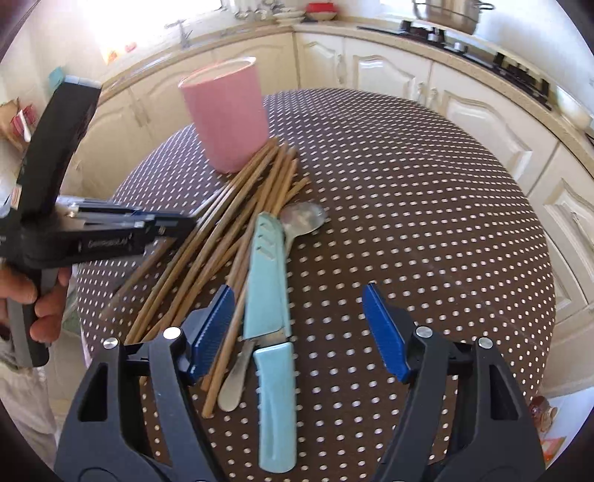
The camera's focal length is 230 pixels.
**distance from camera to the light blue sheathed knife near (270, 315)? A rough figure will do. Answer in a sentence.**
The image puts the light blue sheathed knife near (270, 315) at a depth of 14 centimeters.

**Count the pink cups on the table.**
There is one pink cup on the table.

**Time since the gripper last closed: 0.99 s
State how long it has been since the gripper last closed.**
It has been 0.99 s since the gripper last closed.

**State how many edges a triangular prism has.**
Nine edges

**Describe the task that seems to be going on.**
Someone seems to be using hand-held grippers to sort or pick up utensils on a table.

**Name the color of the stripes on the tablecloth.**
It has white dots, not stripes.

